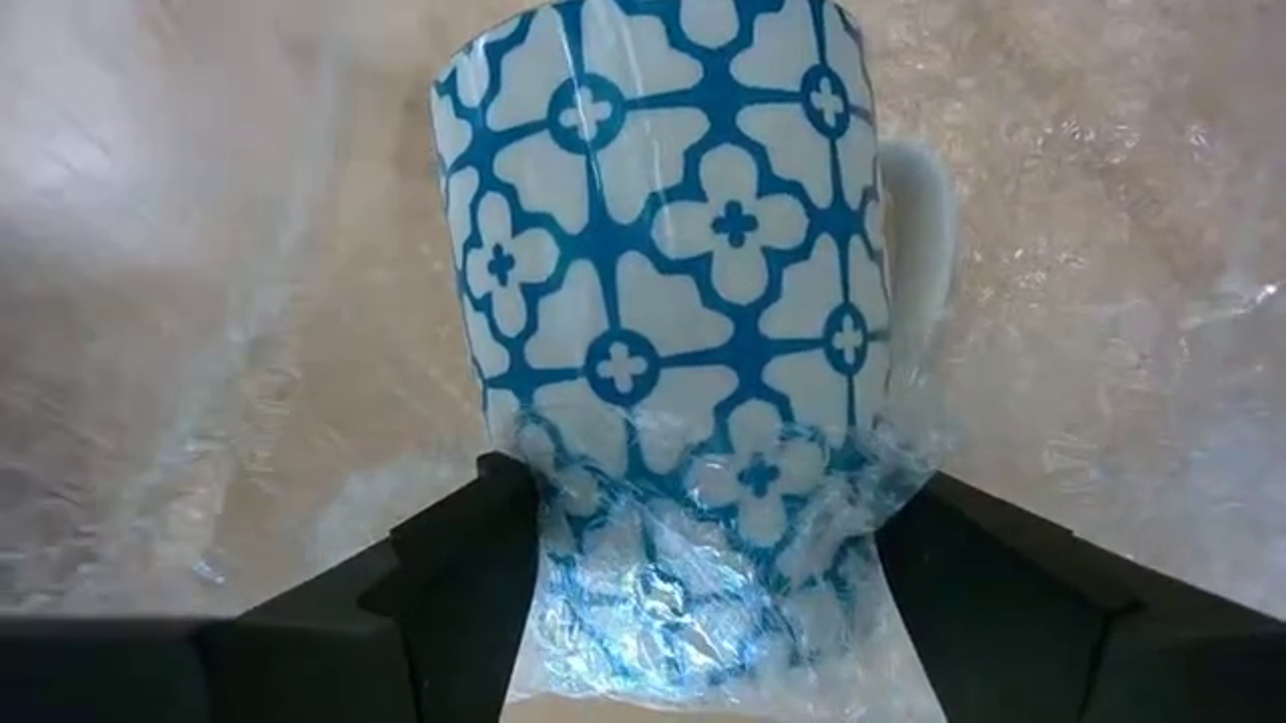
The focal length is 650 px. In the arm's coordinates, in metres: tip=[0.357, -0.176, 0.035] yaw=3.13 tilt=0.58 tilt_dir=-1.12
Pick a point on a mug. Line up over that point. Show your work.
Mug: pixel (698, 330)
Spot straight below the gripper: (708, 481)
Gap right in the picture ≈ 0.005 m
Gap up in the picture ≈ 0.020 m
Picture right, in the arm's axes = (cos(yaw), sin(yaw)) = (cos(3.13), sin(3.13)) = (-1.000, 0.012)
Picture up, in the arm's axes = (-sin(yaw), cos(yaw)) = (-0.012, -1.000)
Move = gap right * picture right + gap up * picture up = 0.005 * (-1.000, 0.012) + 0.020 * (-0.012, -1.000) = (-0.005, -0.020) m
Goal = tip + move = (0.357, -0.176) + (-0.005, -0.020) = (0.352, -0.196) m
Distance to move = sqrt((-0.005)^2 + (-0.020)^2) = 0.021 m
Lined up already (within 0.02 m)? 0.021 >= 0.02, so no
